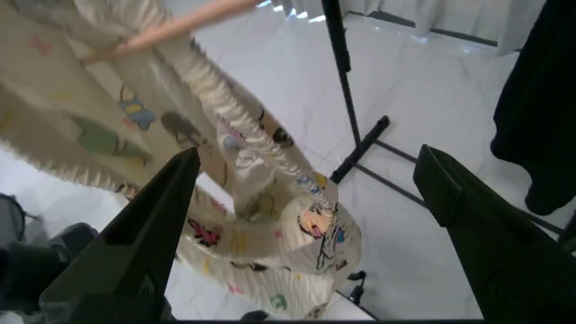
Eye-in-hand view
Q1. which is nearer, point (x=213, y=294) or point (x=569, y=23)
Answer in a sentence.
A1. Point (x=569, y=23) is closer.

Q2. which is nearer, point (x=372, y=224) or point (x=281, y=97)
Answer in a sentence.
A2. Point (x=372, y=224) is closer.

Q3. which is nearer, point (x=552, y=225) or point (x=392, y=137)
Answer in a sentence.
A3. Point (x=552, y=225) is closer.

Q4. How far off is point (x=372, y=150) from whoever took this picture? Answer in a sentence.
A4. It's 125.3 cm away.

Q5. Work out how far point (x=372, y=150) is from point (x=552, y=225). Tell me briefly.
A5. approx 63.6 cm

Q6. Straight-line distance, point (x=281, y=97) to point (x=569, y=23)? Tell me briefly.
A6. Just about 126.1 cm.

